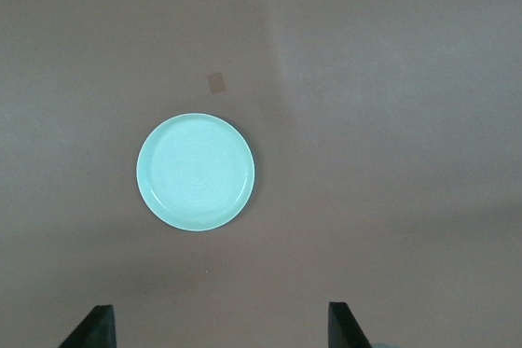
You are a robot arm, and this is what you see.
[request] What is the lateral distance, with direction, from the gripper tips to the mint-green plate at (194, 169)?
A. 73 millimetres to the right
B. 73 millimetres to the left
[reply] B. 73 millimetres to the left
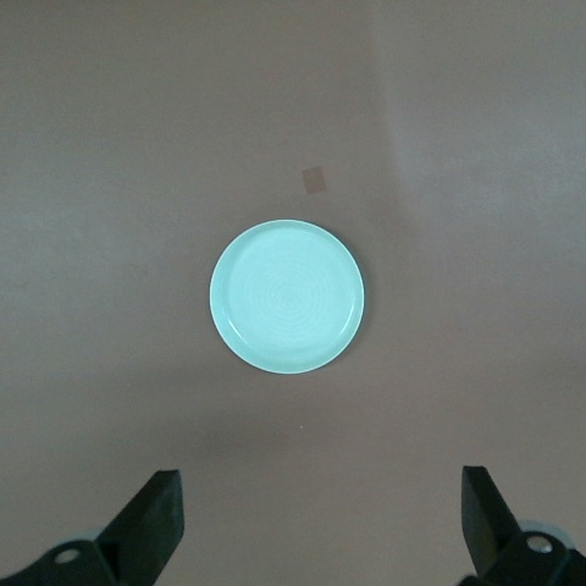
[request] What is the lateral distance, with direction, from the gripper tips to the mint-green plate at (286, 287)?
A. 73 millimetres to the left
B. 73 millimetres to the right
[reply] A. 73 millimetres to the left
